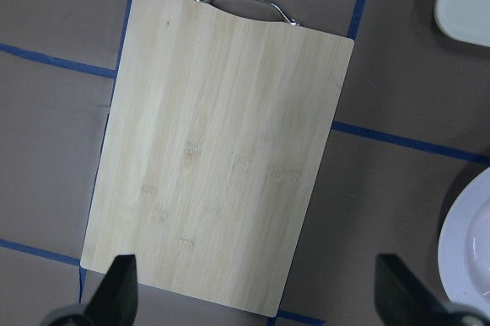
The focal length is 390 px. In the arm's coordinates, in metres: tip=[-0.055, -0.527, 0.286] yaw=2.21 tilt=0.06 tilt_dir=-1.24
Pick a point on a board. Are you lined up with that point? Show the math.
Board: at (226, 98)
Going straight down, the gripper lands at: (249, 152)
Gap right in the image ≈ -0.024 m
Gap up in the image ≈ 0.061 m
Image right, in the arm's axes = (cos(yaw), sin(yaw)) = (cos(2.21), sin(2.21)) = (-0.597, 0.803)
Image up, in the arm's axes = (-sin(yaw), cos(yaw)) = (-0.803, -0.597)
Move = gap right · image right + gap up · image up = -0.024 · (-0.597, 0.803) + 0.061 · (-0.803, -0.597) = (-0.035, -0.056) m
Target = tip + move = (-0.055, -0.527) + (-0.035, -0.056) = (-0.090, -0.583) m
Distance to move = √((-0.035)² + (-0.056)²) = 0.066 m
Lined up (within 0.02 m)? 0.066 ≥ 0.02, so no
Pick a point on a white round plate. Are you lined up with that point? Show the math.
White round plate: at (465, 237)
Going straight down, the gripper lands at: (249, 152)
Gap right in the image ≈ 0.230 m
Gap up in the image ≈ -0.095 m
Image right, in the arm's axes = (cos(yaw), sin(yaw)) = (cos(2.21), sin(2.21)) = (-0.597, 0.803)
Image up, in the arm's axes = (-sin(yaw), cos(yaw)) = (-0.803, -0.597)
Move = gap right · image right + gap up · image up = 0.230 · (-0.597, 0.803) + (-0.095) · (-0.803, -0.597) = (-0.061, 0.241) m
Target = tip + move = (-0.055, -0.527) + (-0.061, 0.241) = (-0.116, -0.286) m
Distance to move = √((-0.061)² + 0.241²) = 0.249 m
Lined up (within 0.02 m)? 0.249 ≥ 0.02, so no
